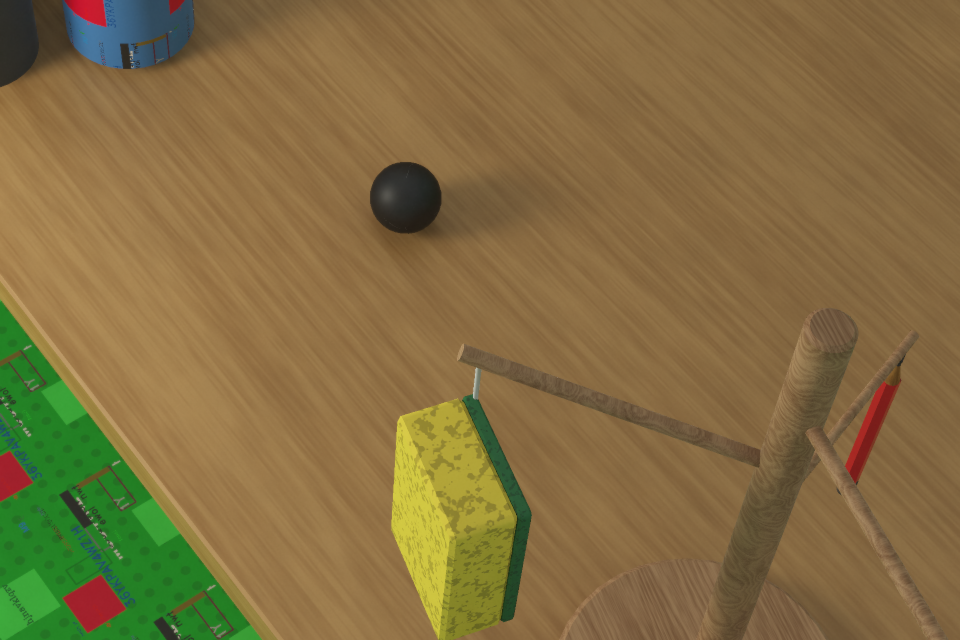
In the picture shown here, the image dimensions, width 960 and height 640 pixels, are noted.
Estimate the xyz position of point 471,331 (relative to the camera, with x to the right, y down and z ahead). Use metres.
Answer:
(-0.005, 0.007, 1.146)

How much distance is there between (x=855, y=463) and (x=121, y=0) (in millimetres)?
521

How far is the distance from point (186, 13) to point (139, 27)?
0.04 m

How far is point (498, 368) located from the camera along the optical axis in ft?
2.62

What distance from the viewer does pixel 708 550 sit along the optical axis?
1.07m

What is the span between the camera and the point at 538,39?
4.209ft

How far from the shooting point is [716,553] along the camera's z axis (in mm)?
1072

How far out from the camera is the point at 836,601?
41.70 inches

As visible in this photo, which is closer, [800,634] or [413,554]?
[413,554]

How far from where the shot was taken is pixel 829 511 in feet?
3.58

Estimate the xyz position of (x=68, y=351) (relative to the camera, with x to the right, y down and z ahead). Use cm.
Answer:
(-23.4, 1.8, 112.1)

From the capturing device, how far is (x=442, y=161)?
1219 mm

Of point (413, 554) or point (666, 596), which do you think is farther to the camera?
point (666, 596)

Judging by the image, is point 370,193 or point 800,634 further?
point 370,193

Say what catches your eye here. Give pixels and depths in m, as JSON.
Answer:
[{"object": "sponge", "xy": [458, 517], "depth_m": 0.789}, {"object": "ball", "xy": [405, 197], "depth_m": 1.152}]

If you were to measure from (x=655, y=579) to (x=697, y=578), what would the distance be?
0.02m

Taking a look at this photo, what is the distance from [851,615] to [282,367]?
1.130 feet

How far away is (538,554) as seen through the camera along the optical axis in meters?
1.06
